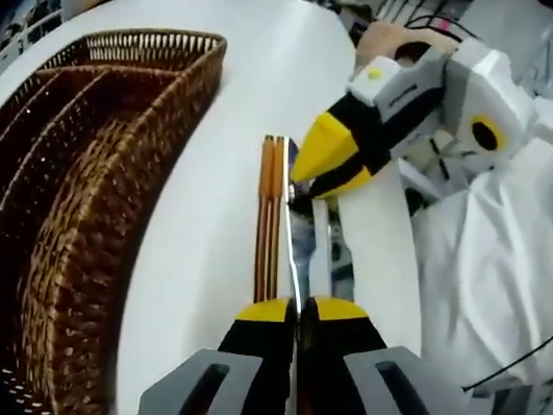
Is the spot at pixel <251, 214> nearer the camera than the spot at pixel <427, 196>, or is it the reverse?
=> The spot at pixel <251, 214>
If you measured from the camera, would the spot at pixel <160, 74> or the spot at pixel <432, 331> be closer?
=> The spot at pixel <160, 74>
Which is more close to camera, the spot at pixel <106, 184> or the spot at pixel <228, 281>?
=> The spot at pixel <106, 184>
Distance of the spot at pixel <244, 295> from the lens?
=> 11.8 cm
